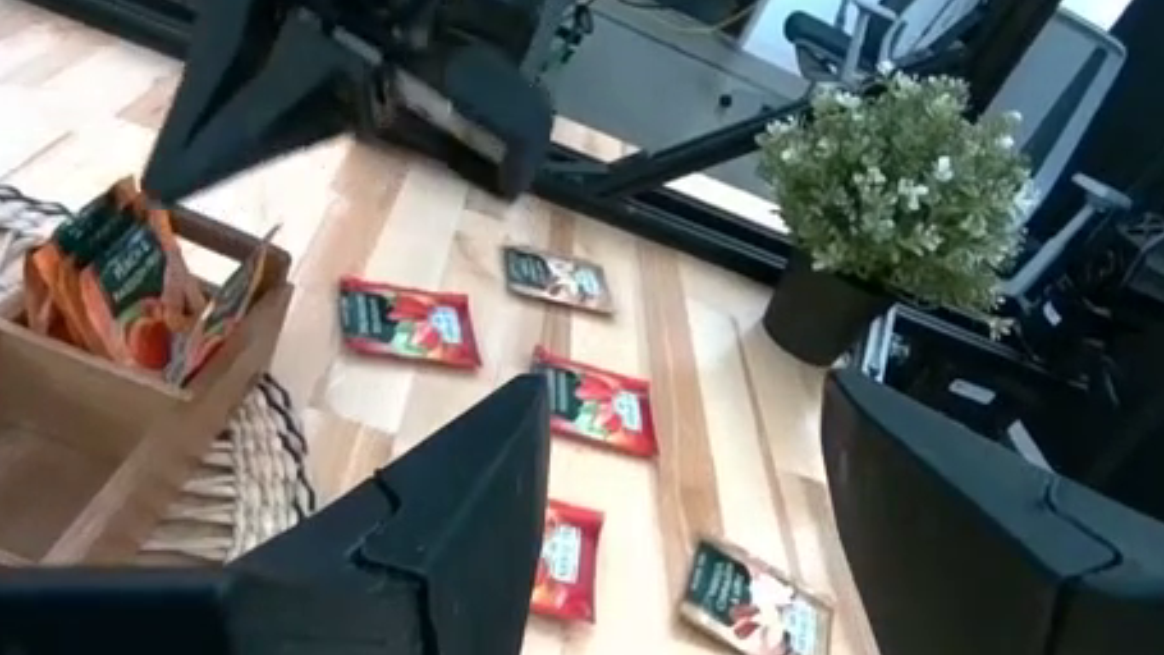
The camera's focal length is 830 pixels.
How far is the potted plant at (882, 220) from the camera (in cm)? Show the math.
Actual size ≈ 15.3 cm
Edge pixels: (787, 222), (1025, 218)
Apparent size = √((1025 - 787)² + (222 - 218)²) = 238 px
Distance from the camera = focal length · actual size / apparent size = 830 · 15.3 / 238 = 53.4 cm
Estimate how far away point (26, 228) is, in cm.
39.3
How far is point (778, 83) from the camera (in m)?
4.189
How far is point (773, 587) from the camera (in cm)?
41.3
